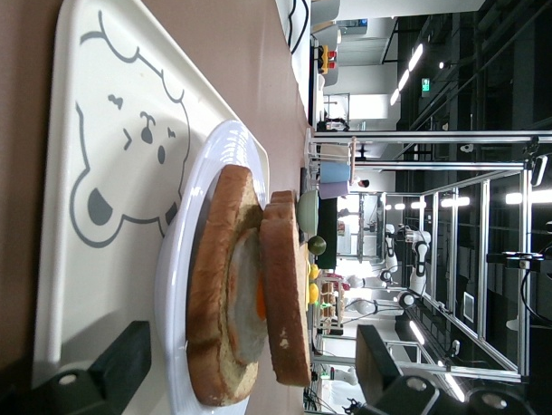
Depth of point x=168, y=158 from the viewer?
Point x=168, y=158 is at a depth of 21.6 centimeters.
Looking at this photo, what's the depth of the fried egg at x=244, y=300?
The z-distance from the camera to the fried egg at x=244, y=300 is 21.0 centimeters.
How much farther from the camera is point x=204, y=339 than point x=30, y=23?
The camera's distance to point x=204, y=339 is greater than its distance to point x=30, y=23 by 7.4 centimeters.
Which is nearer to the camera, would you say: point x=29, y=252 or point x=482, y=139?
Of point x=29, y=252 and point x=482, y=139, nearest the camera position is point x=29, y=252.
I'd like the distance from the camera to point x=45, y=24.
Point x=45, y=24 sits 12.4 centimeters from the camera.
is the camera less than 30 centimeters away from point x=78, y=174
Answer yes or no.
Yes
Between the fried egg at x=244, y=300 and point x=29, y=252, what's the distance?
Measured point to point, the fried egg at x=244, y=300 and point x=29, y=252 are 11.9 centimeters apart.
